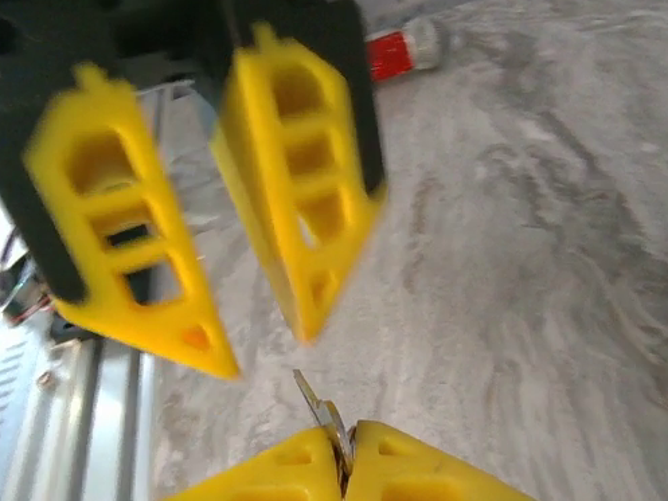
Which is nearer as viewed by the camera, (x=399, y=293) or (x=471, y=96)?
(x=399, y=293)

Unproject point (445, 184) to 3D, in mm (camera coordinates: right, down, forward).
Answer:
(83, -49, 392)

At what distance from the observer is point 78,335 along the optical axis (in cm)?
37.4

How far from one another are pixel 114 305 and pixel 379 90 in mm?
466

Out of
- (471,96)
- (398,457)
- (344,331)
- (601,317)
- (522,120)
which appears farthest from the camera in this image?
(471,96)

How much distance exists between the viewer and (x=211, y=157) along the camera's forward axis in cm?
50.9

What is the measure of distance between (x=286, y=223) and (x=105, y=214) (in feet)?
0.114

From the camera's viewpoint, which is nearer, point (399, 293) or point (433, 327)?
point (433, 327)

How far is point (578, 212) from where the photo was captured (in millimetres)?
337

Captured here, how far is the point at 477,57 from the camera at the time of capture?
1.721 ft

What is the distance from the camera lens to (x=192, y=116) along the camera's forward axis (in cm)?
59.2

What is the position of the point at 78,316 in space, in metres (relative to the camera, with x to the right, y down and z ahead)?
(-0.047, 0.012, 0.096)

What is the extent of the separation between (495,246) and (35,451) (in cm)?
31.0

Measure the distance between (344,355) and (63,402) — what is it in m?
0.187

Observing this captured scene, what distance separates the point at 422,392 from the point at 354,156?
0.189 m

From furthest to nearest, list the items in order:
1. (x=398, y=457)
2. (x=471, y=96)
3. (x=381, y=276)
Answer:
1. (x=471, y=96)
2. (x=381, y=276)
3. (x=398, y=457)

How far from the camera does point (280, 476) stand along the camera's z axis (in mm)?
73

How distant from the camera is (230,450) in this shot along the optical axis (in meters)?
0.276

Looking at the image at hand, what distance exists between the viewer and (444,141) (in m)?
0.433

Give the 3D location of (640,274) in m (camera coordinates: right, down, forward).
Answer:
(0.172, 0.014, 0.292)

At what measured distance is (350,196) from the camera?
11.6cm

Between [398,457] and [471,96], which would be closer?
[398,457]

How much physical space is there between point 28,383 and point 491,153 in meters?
0.374
